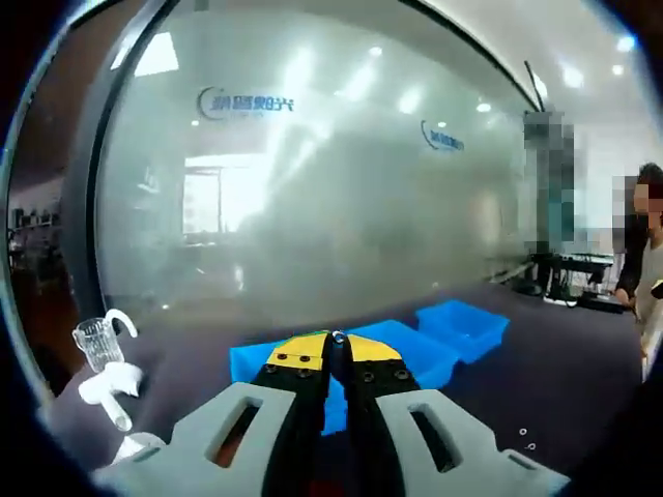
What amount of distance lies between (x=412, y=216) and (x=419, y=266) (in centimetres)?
15.0

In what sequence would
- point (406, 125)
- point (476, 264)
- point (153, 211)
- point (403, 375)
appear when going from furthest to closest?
point (476, 264)
point (406, 125)
point (153, 211)
point (403, 375)

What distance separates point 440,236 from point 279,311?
0.529 metres

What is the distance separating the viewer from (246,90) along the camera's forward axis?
0.403 meters

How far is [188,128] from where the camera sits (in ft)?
1.192

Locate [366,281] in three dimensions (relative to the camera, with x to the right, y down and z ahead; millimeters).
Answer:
(73, 106, 557)

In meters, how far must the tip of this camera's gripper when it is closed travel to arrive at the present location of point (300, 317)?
0.406

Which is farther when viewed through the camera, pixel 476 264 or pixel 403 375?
pixel 476 264

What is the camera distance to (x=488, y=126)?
2.611 feet

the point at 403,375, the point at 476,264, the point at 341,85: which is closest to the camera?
the point at 403,375

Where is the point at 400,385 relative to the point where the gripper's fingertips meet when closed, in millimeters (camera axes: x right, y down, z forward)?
(24, 0, -62)

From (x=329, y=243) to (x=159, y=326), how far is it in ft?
1.561

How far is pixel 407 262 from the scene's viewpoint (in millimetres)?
607

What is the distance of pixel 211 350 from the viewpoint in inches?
13.16

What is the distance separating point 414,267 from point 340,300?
0.247 meters

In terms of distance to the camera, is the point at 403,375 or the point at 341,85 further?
the point at 341,85

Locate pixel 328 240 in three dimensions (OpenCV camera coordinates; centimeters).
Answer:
(-2.1, 0.2, 51.1)

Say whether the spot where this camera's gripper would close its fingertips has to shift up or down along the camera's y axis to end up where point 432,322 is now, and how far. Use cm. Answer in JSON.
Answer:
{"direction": "down", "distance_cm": 10.7}

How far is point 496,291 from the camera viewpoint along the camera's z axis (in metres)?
0.587

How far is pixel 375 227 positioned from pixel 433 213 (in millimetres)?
222

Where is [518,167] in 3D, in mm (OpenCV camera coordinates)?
(1101, -442, 953)

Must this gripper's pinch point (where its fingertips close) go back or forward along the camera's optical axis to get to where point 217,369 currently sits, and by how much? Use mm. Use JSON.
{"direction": "forward", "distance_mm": 156}

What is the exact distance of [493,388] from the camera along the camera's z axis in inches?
7.75

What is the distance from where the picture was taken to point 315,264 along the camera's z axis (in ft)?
1.649

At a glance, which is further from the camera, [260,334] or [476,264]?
[476,264]

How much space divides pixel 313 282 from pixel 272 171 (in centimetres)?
26.6

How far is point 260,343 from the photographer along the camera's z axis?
389 mm
